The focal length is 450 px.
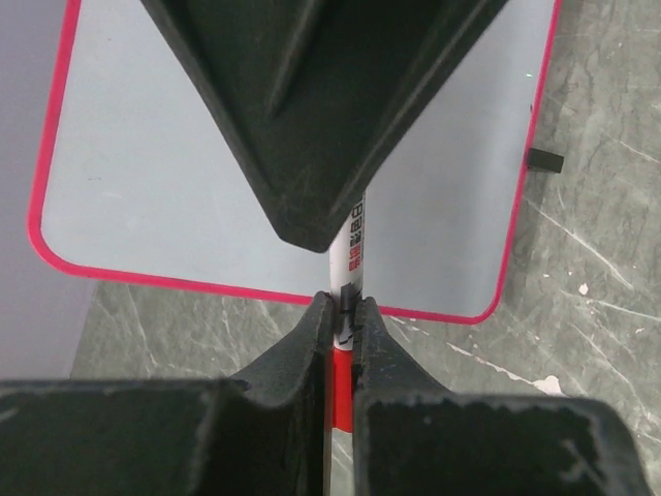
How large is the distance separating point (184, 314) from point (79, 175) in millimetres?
345

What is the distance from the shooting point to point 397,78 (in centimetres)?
7.8

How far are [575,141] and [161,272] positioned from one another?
31.1cm

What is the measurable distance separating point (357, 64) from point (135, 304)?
23.18 inches

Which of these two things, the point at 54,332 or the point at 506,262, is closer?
the point at 506,262

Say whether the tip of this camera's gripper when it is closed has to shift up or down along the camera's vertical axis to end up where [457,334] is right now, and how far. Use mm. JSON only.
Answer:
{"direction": "down", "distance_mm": 55}

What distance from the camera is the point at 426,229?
11.91 inches

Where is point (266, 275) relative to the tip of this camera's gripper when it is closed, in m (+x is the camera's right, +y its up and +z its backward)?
(-0.044, 0.002, -0.119)

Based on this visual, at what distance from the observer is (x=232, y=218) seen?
0.257 meters

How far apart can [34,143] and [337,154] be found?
0.571 m

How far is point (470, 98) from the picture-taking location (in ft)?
0.997

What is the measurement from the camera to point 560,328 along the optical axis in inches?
12.98

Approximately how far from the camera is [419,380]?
79 millimetres

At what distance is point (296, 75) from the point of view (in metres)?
0.080

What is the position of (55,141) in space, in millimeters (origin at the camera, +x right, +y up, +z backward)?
(-131, 51, -225)

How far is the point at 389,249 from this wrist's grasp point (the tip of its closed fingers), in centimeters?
15.0

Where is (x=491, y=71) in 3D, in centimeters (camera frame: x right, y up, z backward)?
(11.5, 12.5, -30.8)

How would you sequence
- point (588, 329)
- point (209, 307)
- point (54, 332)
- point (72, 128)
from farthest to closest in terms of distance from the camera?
point (54, 332) → point (209, 307) → point (588, 329) → point (72, 128)

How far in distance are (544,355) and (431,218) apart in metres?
0.147

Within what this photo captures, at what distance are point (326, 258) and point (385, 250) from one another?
0.041 meters

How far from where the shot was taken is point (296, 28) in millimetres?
73

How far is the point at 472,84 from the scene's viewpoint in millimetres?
303

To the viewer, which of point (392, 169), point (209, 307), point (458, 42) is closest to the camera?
point (458, 42)

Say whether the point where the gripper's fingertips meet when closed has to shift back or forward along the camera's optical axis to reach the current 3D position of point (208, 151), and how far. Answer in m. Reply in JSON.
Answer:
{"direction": "forward", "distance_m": 0.096}

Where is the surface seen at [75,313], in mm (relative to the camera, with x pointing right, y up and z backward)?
(-351, -91, -646)

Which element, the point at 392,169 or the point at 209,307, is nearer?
the point at 392,169

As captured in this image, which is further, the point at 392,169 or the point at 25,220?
the point at 25,220
